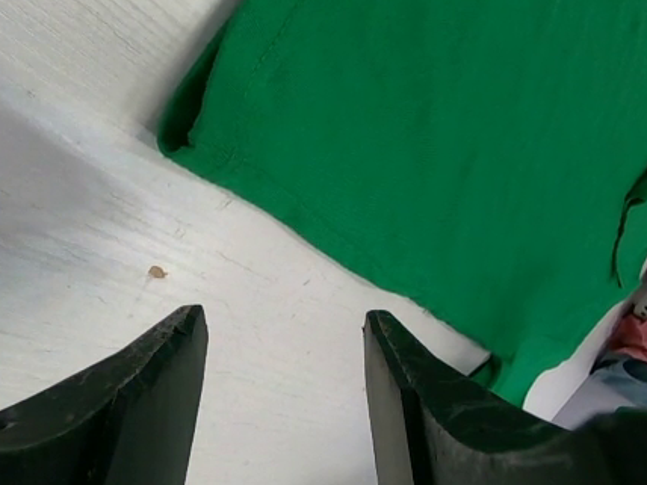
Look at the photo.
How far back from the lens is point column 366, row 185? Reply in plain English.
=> Point column 366, row 185 has a depth from the camera of 0.22 meters.
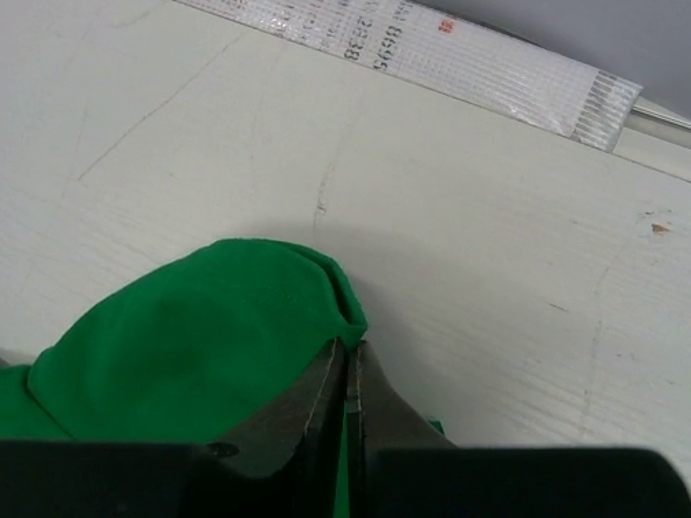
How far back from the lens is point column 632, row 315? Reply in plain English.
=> Point column 632, row 315 has a depth from the camera of 0.19 meters.
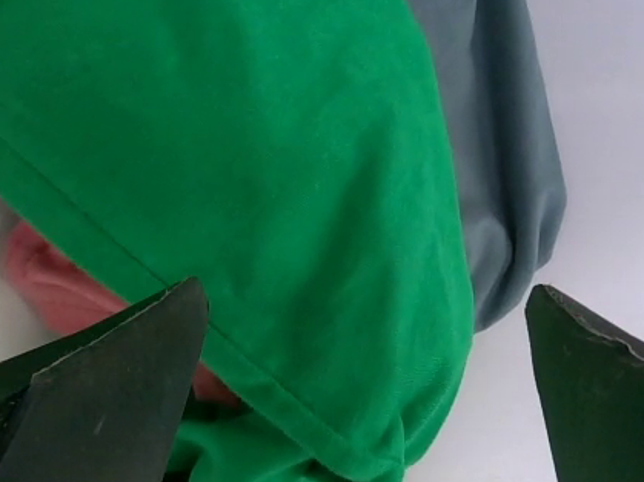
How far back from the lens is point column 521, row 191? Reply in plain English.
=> Point column 521, row 191 has a depth from the camera of 0.37 meters.
